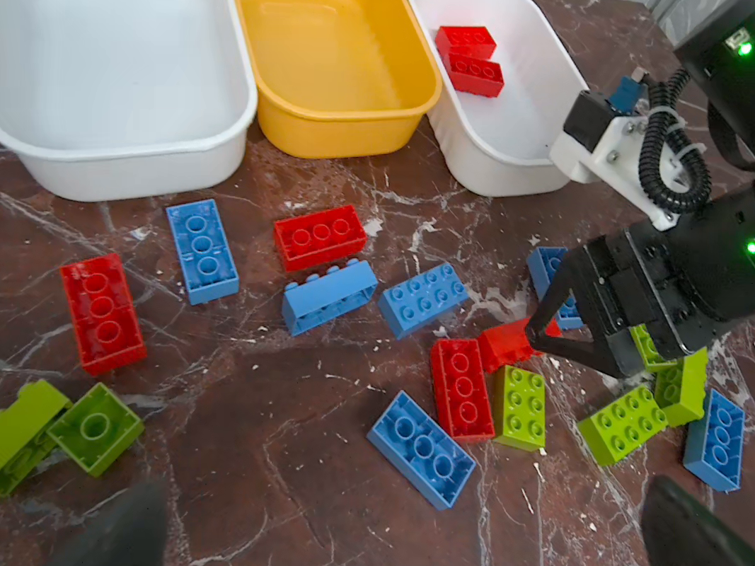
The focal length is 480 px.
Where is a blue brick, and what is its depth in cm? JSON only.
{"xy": [407, 435], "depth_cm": 30.8}
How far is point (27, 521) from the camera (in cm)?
24.6
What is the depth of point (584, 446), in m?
0.36
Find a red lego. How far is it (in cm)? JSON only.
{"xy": [110, 340], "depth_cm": 29.0}
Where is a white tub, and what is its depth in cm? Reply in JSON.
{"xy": [114, 78], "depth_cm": 39.6}
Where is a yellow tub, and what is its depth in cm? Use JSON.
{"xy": [350, 81], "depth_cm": 47.8}
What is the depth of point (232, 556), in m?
0.26
